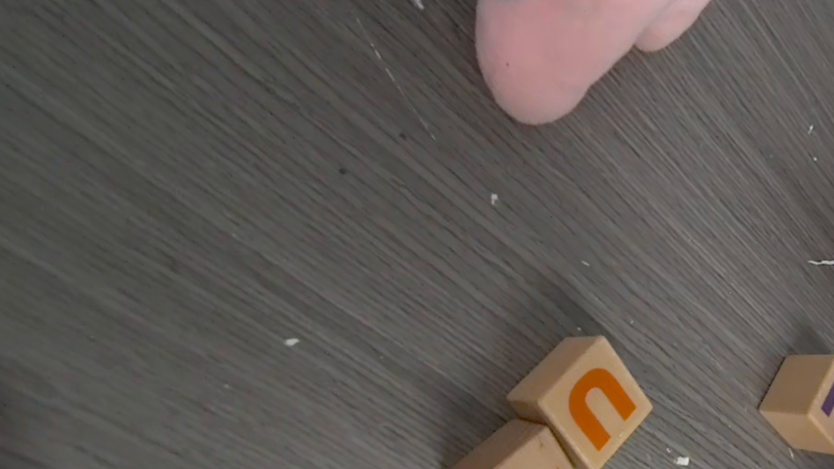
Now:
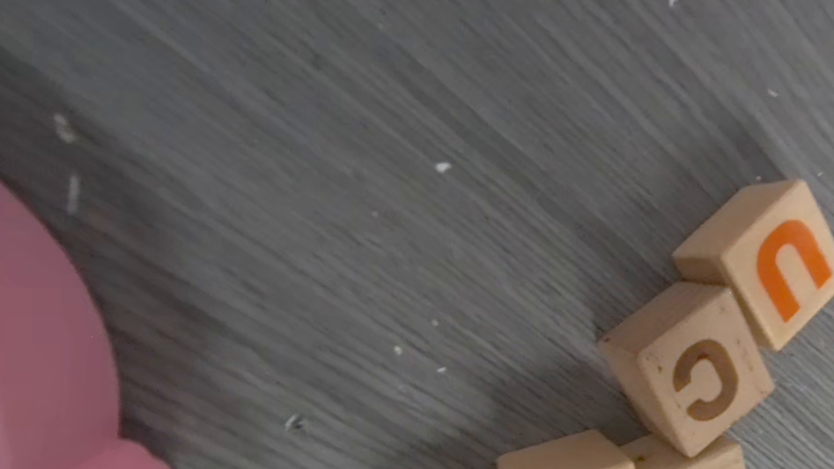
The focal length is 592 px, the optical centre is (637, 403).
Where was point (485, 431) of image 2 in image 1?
out of view
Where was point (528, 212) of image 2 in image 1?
[373, 372]
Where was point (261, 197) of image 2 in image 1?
[116, 380]
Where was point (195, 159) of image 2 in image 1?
[51, 353]
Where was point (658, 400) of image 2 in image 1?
out of view
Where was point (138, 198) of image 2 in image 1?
out of view
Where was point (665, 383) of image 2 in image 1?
out of view
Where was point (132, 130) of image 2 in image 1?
out of view
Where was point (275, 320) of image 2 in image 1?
out of view
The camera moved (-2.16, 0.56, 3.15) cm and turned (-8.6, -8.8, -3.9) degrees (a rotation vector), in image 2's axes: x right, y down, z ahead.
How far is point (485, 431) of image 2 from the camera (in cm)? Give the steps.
Match in image 1: out of view, so can't triangulate
Estimated depth ≈ 15.4 cm
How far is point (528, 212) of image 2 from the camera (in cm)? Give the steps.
Match in image 1: (373, 372)
Lens distortion: small, but non-square pixels can throw off triangulation
Estimated depth ≈ 14.8 cm
